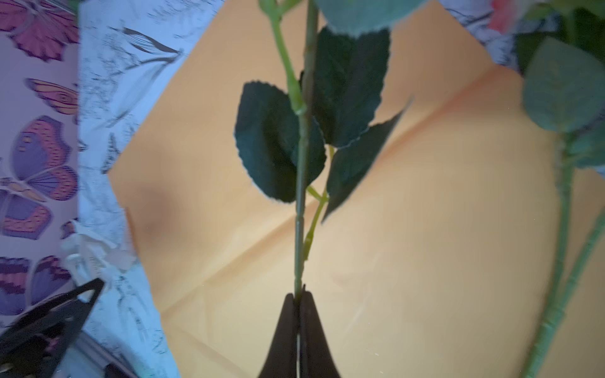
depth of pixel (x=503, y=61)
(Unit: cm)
17.9
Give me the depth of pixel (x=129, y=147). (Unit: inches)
16.0
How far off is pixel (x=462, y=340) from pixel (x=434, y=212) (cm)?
11.2
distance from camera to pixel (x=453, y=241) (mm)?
197
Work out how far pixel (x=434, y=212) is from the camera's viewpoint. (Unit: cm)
20.3
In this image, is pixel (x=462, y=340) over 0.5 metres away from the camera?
nope
